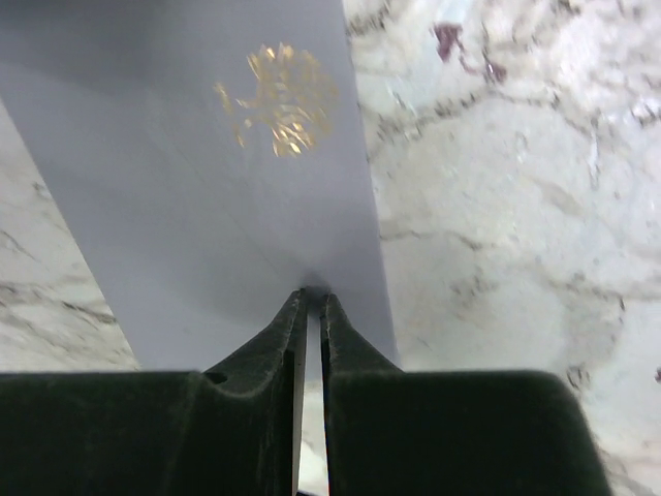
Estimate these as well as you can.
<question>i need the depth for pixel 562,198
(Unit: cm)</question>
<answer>13.0 cm</answer>
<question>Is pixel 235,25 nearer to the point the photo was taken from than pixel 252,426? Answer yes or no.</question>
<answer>No</answer>
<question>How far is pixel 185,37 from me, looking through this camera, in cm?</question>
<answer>11.6 cm</answer>
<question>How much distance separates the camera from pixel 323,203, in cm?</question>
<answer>13.5 cm</answer>
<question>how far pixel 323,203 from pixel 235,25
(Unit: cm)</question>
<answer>5.8 cm</answer>
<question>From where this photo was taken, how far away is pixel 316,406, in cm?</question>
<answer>17.8 cm</answer>
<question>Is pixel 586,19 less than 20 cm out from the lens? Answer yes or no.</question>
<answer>Yes</answer>
